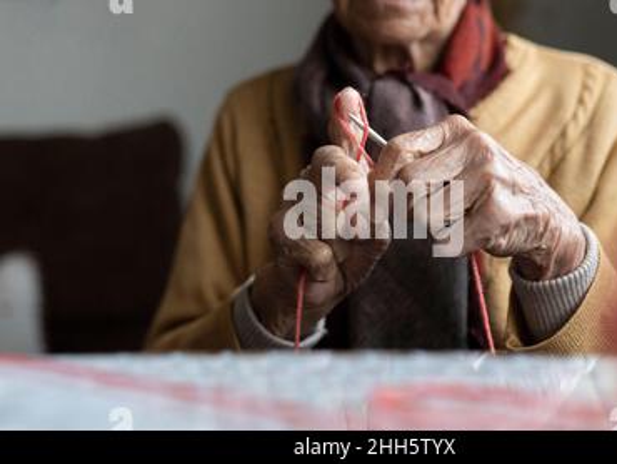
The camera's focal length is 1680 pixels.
Q1. Let me know the depth of the knit cuff at (556, 294).
A) 1.28 metres
B) 2.33 metres
A1. A) 1.28 metres

